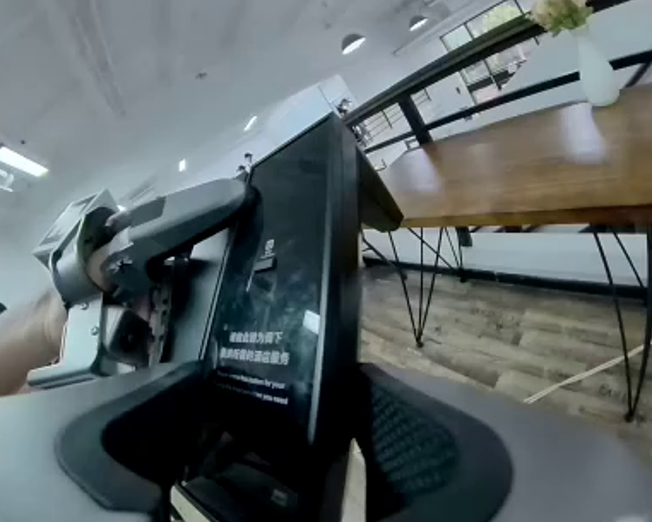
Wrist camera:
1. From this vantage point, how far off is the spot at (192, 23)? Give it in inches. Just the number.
119.1
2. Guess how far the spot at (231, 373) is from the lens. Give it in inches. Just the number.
4.3
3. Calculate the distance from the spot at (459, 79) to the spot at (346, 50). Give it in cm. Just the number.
360.3
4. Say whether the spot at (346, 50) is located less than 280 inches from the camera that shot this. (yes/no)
Yes
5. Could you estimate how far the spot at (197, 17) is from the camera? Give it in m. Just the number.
3.006
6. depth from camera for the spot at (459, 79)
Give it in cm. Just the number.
621.1
